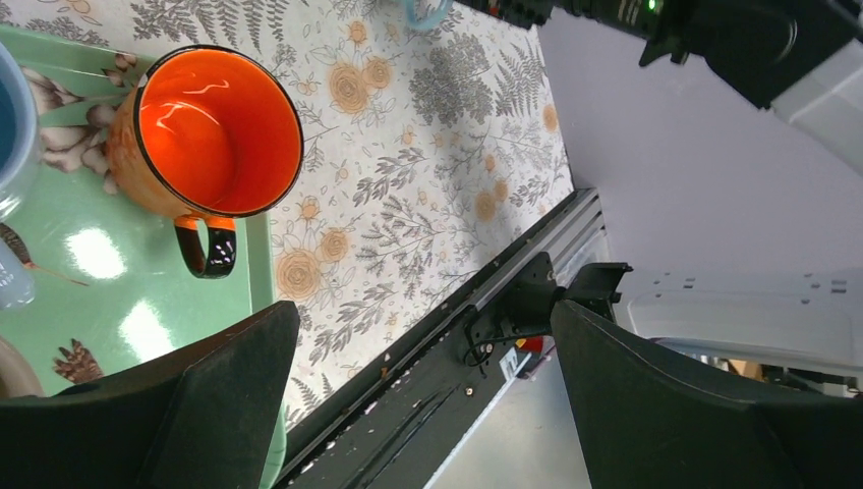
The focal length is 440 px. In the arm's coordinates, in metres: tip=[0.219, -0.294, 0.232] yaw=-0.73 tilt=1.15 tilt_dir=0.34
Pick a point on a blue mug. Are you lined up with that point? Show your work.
Blue mug: at (19, 117)
Spot straight below the gripper: (196, 287)
Error right in the image ~ -0.096 m
Error up in the image ~ 0.071 m
Image right, in the arm's axes = (cos(yaw), sin(yaw)) = (cos(-0.73), sin(-0.73)) = (0.745, -0.667)
Image up, in the arm's axes = (-sin(yaw), cos(yaw)) = (0.667, 0.745)
Move = error right * image right + error up * image up = -0.096 * (0.745, -0.667) + 0.071 * (0.667, 0.745) = (-0.024, 0.117) m
Goal = tip + move = (0.219, -0.294) + (-0.024, 0.117) = (0.195, -0.177) m
Distance to move = sqrt((-0.024)**2 + 0.117**2) = 0.119 m
Lined up (within 0.02 m)? 0.119 >= 0.02, so no
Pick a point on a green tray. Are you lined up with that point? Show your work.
Green tray: at (148, 310)
Spot straight below the gripper: (196, 287)
Error right in the image ~ -0.028 m
Error up in the image ~ -0.013 m
Image right, in the arm's axes = (cos(yaw), sin(yaw)) = (cos(-0.73), sin(-0.73)) = (0.745, -0.667)
Image up, in the arm's axes = (-sin(yaw), cos(yaw)) = (0.667, 0.745)
Move = error right * image right + error up * image up = -0.028 * (0.745, -0.667) + (-0.013) * (0.667, 0.745) = (-0.030, 0.009) m
Goal = tip + move = (0.219, -0.294) + (-0.030, 0.009) = (0.189, -0.285) m
Distance to move = sqrt((-0.030)**2 + 0.009**2) = 0.031 m
Lined up (within 0.02 m)? 0.031 >= 0.02, so no
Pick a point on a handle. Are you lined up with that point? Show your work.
Handle: at (211, 265)
Spot straight below the gripper: (196, 287)
Error right in the image ~ -0.018 m, ignoring height (the point only appears right of the landing spot because of the viewpoint)
Error up in the image ~ 0.014 m
Image right, in the arm's axes = (cos(yaw), sin(yaw)) = (cos(-0.73), sin(-0.73)) = (0.745, -0.667)
Image up, in the arm's axes = (-sin(yaw), cos(yaw)) = (0.667, 0.745)
Move = error right * image right + error up * image up = -0.018 * (0.745, -0.667) + 0.014 * (0.667, 0.745) = (-0.004, 0.022) m
Goal = tip + move = (0.219, -0.294) + (-0.004, 0.022) = (0.215, -0.272) m
Distance to move = sqrt((-0.004)**2 + 0.022**2) = 0.022 m
Lined up (within 0.02 m)? 0.022 >= 0.02, so no
